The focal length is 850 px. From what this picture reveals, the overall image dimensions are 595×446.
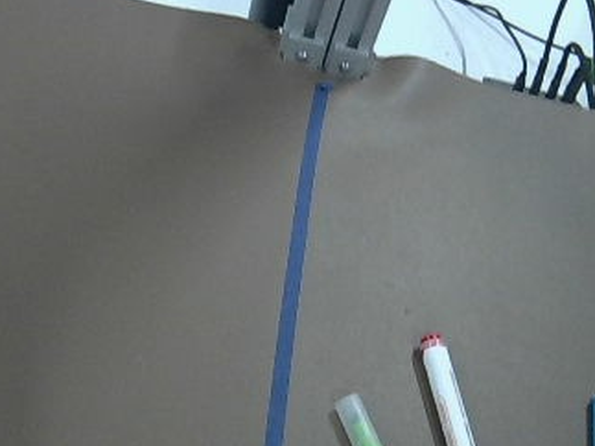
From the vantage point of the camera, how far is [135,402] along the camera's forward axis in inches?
18.91

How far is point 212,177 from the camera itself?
0.589 metres

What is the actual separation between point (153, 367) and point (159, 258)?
78 mm

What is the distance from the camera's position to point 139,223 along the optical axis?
0.554 metres

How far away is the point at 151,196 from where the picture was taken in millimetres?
569

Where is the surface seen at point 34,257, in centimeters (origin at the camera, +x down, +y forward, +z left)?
(2.1, 52.1, 16.2)

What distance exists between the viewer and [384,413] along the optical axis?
506 millimetres

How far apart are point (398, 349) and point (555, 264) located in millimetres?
144

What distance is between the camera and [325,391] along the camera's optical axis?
1.678ft

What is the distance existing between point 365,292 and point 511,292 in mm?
104

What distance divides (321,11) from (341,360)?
239 millimetres

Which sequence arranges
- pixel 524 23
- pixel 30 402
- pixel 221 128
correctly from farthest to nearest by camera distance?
pixel 524 23, pixel 221 128, pixel 30 402

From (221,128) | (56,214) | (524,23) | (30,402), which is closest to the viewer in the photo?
(30,402)

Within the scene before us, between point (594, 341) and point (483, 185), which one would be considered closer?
point (594, 341)

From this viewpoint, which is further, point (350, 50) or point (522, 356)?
point (350, 50)

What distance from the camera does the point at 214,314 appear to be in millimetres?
529

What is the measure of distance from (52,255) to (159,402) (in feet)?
0.386

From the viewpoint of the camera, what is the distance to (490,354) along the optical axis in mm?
553

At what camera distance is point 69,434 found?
0.460 meters

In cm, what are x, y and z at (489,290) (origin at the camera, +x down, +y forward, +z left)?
(4.6, 58.1, -12.9)

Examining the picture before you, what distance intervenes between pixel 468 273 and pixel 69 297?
265mm

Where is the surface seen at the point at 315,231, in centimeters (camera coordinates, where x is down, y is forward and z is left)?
(0.6, 57.6, -1.2)

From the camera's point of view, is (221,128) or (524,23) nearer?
(221,128)
